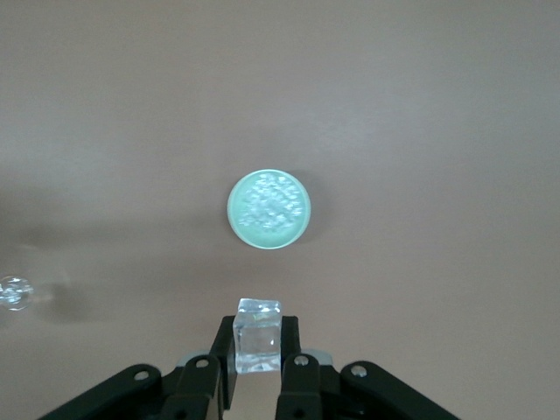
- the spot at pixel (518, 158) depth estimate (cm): 58.9
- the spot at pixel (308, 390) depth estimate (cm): 9.8
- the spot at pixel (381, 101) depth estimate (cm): 58.5
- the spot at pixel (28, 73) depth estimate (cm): 60.1
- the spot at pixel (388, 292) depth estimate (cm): 63.1
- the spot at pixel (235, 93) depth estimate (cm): 59.3
